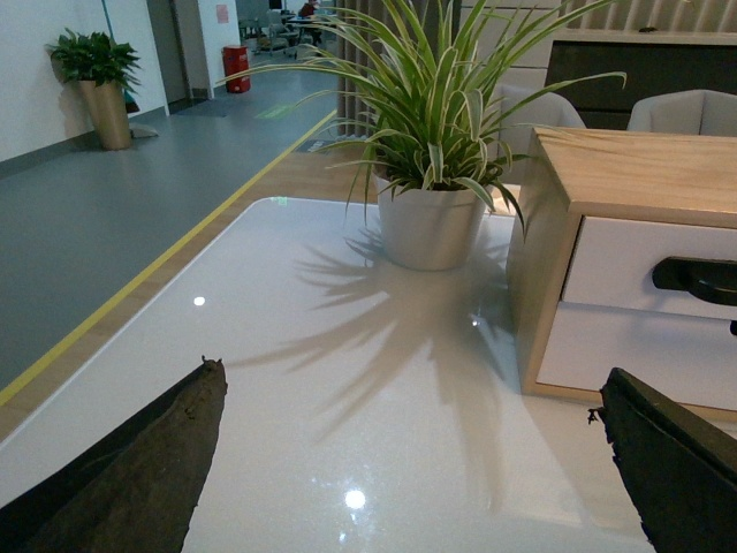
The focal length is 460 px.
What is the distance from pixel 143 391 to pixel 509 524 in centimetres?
36.9

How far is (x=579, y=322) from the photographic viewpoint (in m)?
0.403

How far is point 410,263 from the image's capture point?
68.3 cm

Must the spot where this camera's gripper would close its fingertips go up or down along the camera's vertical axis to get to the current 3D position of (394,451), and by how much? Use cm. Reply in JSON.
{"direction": "down", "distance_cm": 12.9}

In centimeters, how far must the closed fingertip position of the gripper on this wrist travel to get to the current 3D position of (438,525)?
30.6

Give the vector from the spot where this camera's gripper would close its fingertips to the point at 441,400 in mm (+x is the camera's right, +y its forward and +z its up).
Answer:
(66, 363, -97)

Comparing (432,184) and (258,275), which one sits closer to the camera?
(432,184)

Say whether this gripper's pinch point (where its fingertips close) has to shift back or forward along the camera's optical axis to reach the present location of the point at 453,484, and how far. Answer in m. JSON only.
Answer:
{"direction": "forward", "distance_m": 0.282}

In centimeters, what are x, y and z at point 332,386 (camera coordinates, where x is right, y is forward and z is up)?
(-3.7, 48.0, -10.8)

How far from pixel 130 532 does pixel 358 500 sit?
33.3 cm

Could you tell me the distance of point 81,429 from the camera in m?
0.426

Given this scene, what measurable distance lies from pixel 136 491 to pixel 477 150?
1.869 ft

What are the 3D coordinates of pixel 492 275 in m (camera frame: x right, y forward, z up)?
(0.183, 0.677, 0.010)

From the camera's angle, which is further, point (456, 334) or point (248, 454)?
point (456, 334)

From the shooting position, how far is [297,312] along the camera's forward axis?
23.26 inches

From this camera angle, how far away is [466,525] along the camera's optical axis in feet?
1.161

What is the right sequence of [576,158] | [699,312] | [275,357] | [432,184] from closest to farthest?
[699,312] < [576,158] < [275,357] < [432,184]

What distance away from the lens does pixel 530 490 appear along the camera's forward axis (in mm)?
381

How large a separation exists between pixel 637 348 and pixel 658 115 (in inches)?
38.51

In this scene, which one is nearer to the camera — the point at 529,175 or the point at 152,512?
the point at 152,512

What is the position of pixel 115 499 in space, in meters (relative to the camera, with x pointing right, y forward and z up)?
(-0.036, 0.065, -0.031)

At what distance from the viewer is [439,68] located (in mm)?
525

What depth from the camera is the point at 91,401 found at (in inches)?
18.00

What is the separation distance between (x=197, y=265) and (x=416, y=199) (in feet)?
1.115

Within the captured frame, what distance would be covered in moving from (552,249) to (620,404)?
13.15 inches

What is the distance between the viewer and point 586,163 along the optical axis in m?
0.439

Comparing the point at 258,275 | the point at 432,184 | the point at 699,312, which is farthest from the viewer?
the point at 258,275
